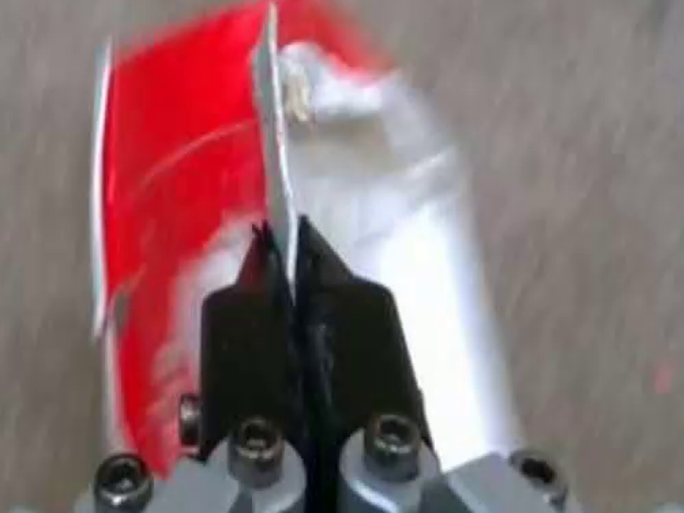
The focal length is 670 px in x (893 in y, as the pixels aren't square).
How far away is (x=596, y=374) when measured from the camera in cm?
25.0

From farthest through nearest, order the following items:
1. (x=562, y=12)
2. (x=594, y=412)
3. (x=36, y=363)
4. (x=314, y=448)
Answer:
(x=562, y=12) > (x=594, y=412) > (x=36, y=363) > (x=314, y=448)

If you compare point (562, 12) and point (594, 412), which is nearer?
point (594, 412)

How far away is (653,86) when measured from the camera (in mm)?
342

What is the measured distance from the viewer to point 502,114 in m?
0.295

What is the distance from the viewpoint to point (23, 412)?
6.65 inches

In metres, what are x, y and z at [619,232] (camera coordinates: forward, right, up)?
(0.287, 0.107, 0.007)

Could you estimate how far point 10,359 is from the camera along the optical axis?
0.174m

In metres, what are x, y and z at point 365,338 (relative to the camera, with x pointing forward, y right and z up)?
(0.113, 0.003, -0.010)

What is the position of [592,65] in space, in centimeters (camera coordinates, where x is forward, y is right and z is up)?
(33.2, 11.2, 6.6)

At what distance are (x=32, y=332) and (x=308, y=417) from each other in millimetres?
112

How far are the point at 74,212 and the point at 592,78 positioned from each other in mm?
239

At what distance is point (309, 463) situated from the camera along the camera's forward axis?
10.0 cm

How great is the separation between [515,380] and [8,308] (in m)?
0.165

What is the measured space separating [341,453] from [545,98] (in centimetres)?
24.2

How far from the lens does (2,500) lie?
0.158 m

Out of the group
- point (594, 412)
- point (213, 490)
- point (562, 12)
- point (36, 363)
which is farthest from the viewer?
point (562, 12)

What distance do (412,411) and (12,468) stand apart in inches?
4.55

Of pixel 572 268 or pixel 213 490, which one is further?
pixel 572 268

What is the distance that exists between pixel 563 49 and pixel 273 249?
23.6 centimetres

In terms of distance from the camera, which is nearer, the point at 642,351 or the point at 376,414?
the point at 376,414

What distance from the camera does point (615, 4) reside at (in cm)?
36.3

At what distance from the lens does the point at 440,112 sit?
0.282m
